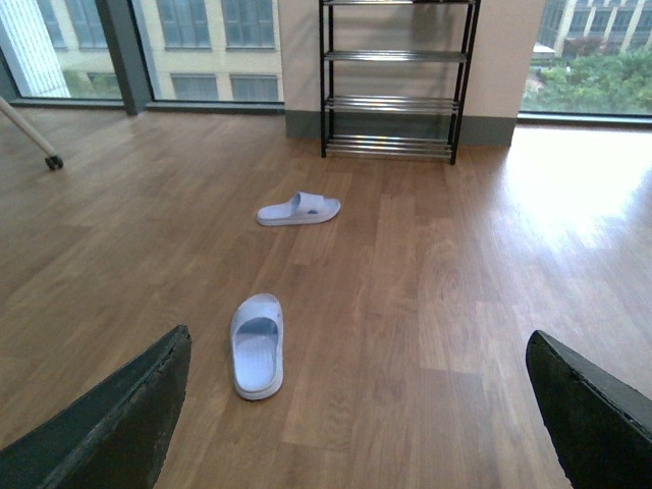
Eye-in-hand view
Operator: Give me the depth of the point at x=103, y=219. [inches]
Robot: I'd estimate 47.0 inches.
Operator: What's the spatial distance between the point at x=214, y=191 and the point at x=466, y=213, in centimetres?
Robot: Straight line: 81.1 centimetres.
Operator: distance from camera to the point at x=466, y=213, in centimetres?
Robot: Depth: 121.9 centimetres.
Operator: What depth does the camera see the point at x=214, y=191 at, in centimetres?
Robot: Roughly 135.7 centimetres.
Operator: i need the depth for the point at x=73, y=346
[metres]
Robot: I'd say 0.773 metres.
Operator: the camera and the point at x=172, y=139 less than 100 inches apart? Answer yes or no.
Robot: yes
